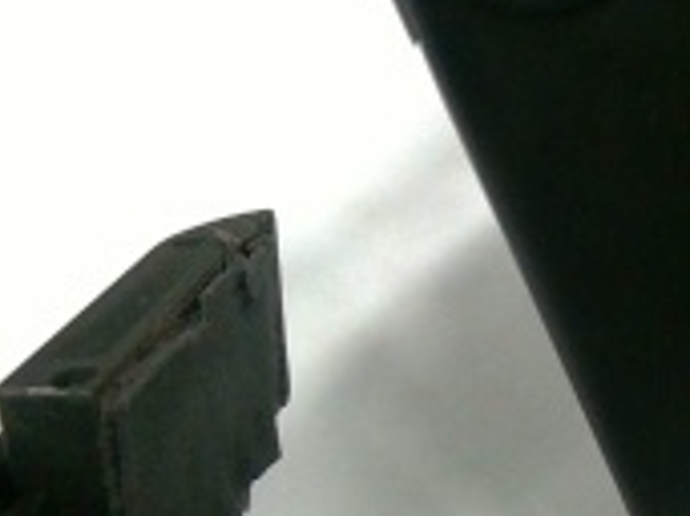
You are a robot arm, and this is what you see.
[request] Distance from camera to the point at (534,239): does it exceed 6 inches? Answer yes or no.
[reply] No.
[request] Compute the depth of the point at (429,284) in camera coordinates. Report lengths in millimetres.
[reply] 226 millimetres.
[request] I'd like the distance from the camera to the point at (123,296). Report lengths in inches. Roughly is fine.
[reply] 3 inches.
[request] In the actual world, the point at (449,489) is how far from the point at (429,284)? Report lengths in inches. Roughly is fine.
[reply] 2 inches.
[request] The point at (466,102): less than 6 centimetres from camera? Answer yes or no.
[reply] No.
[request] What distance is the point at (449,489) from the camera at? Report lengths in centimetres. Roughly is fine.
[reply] 19 centimetres.
